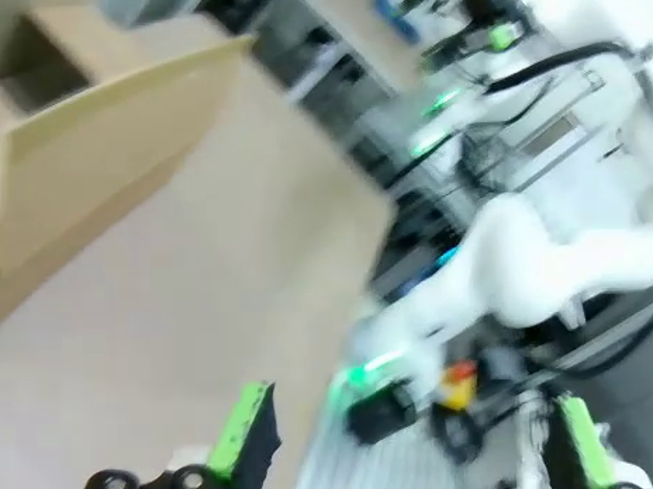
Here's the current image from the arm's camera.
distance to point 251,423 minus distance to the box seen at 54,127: -17.8 centimetres
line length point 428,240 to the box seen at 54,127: 181.5 centimetres
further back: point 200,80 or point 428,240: point 428,240
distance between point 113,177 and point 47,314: 14.5 centimetres
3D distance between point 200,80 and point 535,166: 171.3 centimetres
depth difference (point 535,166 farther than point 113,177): 145.8 centimetres
